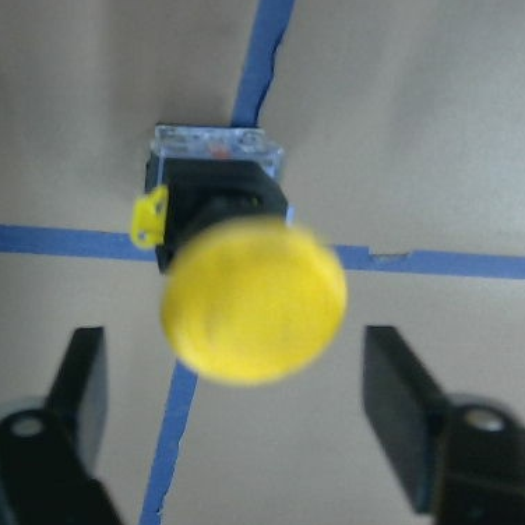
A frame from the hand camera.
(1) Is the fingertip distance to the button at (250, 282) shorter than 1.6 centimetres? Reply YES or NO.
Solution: NO
